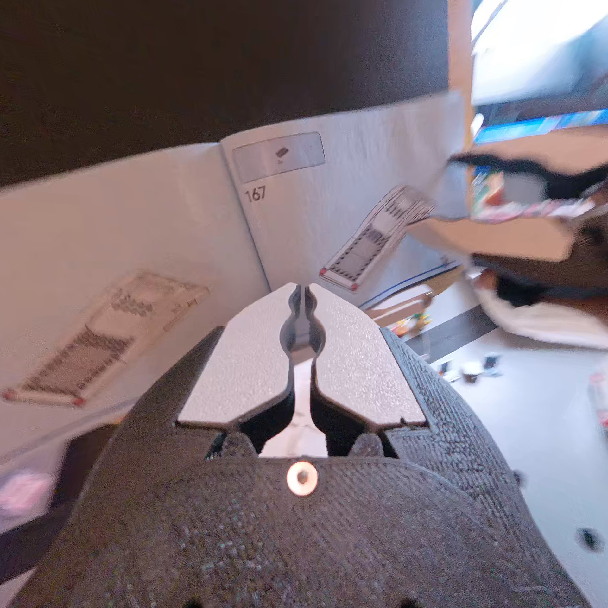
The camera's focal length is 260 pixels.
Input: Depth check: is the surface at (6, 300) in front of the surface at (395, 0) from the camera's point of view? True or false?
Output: true
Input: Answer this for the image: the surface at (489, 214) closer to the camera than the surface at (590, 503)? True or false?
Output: false
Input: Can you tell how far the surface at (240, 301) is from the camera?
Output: The camera is 15.3 cm from the surface at (240, 301).
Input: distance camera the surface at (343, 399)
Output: The surface at (343, 399) sits about 6.9 cm away.
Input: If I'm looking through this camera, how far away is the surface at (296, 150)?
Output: About 15.3 cm.
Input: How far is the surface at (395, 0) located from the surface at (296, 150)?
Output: Just about 11.3 cm.
